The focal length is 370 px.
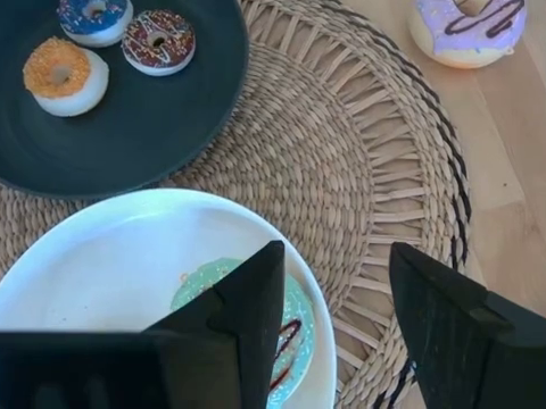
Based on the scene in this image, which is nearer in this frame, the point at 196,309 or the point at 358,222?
the point at 196,309

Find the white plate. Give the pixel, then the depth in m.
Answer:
(113,250), 0.239 m

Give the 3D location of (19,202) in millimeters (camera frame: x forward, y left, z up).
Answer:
(260, 168, 1)

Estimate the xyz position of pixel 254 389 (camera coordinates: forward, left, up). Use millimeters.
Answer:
(72, 3, -36)

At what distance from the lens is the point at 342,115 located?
258 mm

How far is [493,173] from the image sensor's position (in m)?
0.244

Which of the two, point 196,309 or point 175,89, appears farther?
point 175,89

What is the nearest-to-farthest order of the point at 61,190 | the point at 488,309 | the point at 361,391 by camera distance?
1. the point at 488,309
2. the point at 361,391
3. the point at 61,190

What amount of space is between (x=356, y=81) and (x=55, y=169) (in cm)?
21.2

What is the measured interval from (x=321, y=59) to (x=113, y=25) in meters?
0.148

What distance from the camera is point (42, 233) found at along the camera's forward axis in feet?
0.830

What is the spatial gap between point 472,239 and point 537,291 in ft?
0.169

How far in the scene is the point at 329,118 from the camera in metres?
0.258

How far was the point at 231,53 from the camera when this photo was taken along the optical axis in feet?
0.832

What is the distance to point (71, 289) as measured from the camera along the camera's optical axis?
23.6 cm

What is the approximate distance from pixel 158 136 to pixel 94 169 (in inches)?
1.80

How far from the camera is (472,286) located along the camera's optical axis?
7.3 cm

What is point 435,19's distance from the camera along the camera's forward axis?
0.813 feet

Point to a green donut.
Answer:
(206,278)
